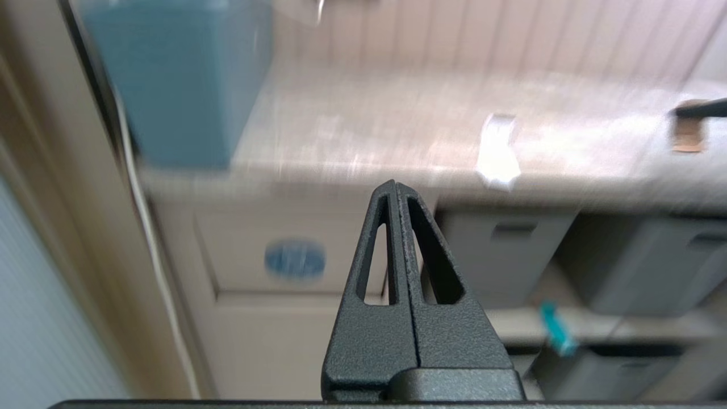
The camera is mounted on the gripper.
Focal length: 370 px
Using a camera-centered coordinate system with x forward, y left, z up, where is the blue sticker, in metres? 0.621, 0.114, -0.079
